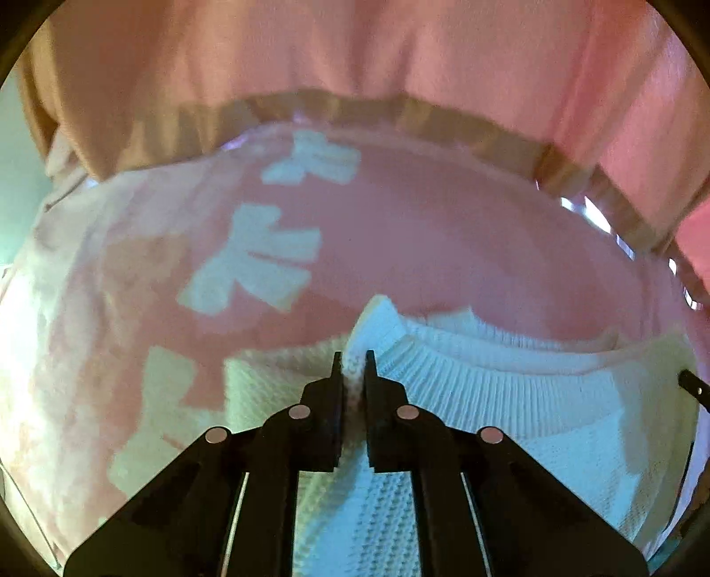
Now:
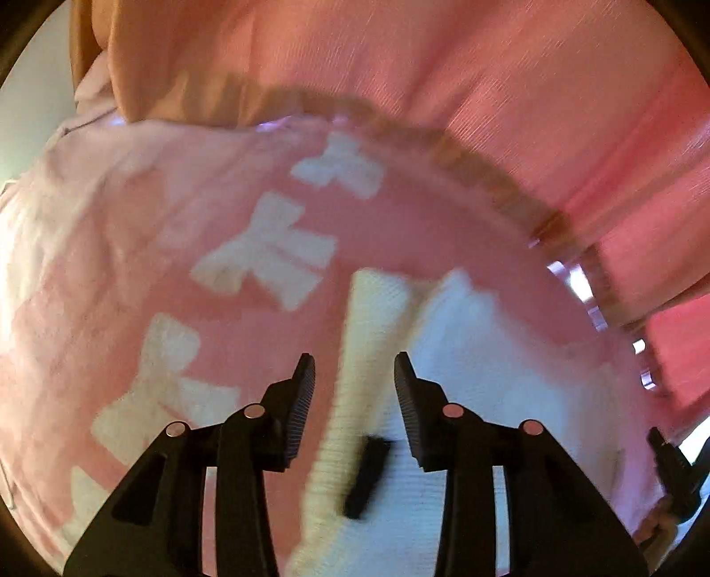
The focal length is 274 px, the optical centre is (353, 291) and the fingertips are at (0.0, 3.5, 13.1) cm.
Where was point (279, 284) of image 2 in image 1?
[267, 287]
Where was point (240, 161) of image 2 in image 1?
[207, 184]
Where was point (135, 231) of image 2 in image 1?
[120, 275]
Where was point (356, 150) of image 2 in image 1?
[324, 141]
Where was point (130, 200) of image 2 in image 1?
[111, 249]
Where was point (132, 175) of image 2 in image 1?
[110, 226]
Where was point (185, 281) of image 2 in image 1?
[172, 309]
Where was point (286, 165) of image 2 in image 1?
[254, 174]
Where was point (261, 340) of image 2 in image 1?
[258, 349]
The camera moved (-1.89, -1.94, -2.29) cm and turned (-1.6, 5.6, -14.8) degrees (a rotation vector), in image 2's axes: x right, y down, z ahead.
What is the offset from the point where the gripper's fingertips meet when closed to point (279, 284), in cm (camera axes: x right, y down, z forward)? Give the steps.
In image 1: (267, 287)
Lens distortion: small
Without the rotation = (267, 287) rotated by (1.6, -5.6, 14.8) degrees = (242, 253)
Disparity in x = 242 - 279 = -37 px
Pixels from centre = 242 - 353 = -111 px
Depth = (focal length · move right - pixels from centre · move ahead) / disparity = (274 · (-1.89) - (-111) · (-2.29)) / (-37) = (-517.86 - 254.19) / (-37) = -772.05 / (-37) = 20.9 cm
Right of the camera ≈ -5.8 cm
Down from the camera ≈ -0.5 cm
From the fingertips = (right, down, depth) - fingertips = (-5.8, -0.5, 20.9) - (0.0, 3.5, 13.1) = (-5.8, -4.0, 7.8) cm
Would the fingertips close on that exact spot? no
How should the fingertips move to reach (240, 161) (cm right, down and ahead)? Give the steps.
In image 1: (207, 184)
Lens distortion: noticeable, but triangulation still works here
Without the rotation = (207, 184) rotated by (1.6, -5.6, 14.8) degrees = (205, 129)
Disparity in x = 205 - 240 = -35 px
Pixels from centre = 205 - 353 = -148 px
Depth = (focal length · move right - pixels from centre · move ahead) / disparity = (274 · (-1.89) - (-148) · (-2.29)) / (-35) = (-517.86 - 338.92) / (-35) = -856.78 / (-35) = 24.5 cm
Right of the camera ≈ -11.8 cm
Down from the camera ≈ -13.5 cm
From the fingertips = (right, down, depth) - fingertips = (-11.8, -13.5, 24.5) - (0.0, 3.5, 13.1) = (-11.8, -17.0, 11.4) cm
Would the fingertips close on that exact spot? no
